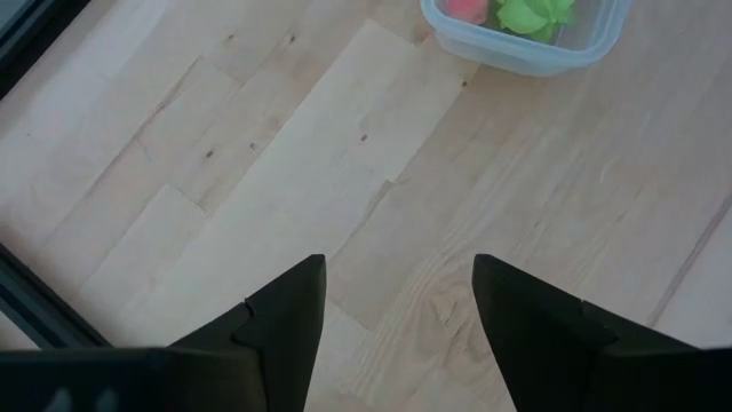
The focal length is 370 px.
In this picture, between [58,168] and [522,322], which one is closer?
[522,322]

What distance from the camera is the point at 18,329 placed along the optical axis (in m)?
0.25

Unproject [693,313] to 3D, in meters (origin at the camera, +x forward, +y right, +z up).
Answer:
(0.236, 0.209, -0.066)

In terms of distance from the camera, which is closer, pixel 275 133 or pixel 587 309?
pixel 587 309

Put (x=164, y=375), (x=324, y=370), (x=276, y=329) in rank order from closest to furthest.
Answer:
(x=164, y=375) < (x=276, y=329) < (x=324, y=370)

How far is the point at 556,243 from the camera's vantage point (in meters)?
0.25

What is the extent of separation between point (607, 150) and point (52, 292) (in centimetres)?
41.2

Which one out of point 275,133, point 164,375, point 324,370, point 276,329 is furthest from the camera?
point 275,133

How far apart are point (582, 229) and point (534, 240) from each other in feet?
0.11

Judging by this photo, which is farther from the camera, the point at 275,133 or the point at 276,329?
the point at 275,133

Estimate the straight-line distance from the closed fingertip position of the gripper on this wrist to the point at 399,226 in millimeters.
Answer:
150

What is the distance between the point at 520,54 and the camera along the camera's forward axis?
0.23m

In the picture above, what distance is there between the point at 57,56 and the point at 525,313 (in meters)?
0.40

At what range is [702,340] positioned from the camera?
0.23 metres

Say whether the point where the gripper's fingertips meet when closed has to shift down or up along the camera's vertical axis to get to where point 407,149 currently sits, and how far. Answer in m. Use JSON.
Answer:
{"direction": "up", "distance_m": 0.063}

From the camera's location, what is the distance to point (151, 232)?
10.70 inches

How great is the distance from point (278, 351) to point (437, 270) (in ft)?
0.65

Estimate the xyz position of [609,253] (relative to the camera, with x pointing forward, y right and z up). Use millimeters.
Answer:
(246, 161, -29)

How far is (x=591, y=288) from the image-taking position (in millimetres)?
243

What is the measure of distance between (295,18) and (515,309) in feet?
0.94

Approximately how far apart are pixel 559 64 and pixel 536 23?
37mm

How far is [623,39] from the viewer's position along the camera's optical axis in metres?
0.27

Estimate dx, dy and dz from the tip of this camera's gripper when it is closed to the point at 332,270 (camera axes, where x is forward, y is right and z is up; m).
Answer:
(0.148, -0.036, -0.023)

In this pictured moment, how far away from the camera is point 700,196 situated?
0.25 meters

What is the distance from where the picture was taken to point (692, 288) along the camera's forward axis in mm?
238

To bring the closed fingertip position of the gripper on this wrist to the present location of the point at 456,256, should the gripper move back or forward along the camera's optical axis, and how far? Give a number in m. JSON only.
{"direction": "forward", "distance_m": 0.143}

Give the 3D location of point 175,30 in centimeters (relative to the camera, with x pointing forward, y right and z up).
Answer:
(30.0, -15.8, 14.7)
